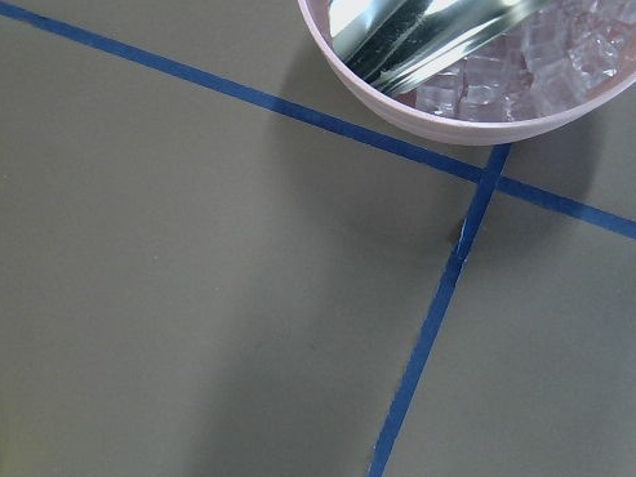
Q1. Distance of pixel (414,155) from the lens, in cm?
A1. 38.8 cm

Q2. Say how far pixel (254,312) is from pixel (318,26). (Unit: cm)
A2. 17.4 cm

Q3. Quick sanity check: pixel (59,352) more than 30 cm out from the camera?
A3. Yes

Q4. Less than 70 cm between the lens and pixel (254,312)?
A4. Yes

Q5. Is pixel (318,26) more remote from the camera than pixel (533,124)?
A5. Yes

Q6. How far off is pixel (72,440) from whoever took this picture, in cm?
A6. 36.8 cm

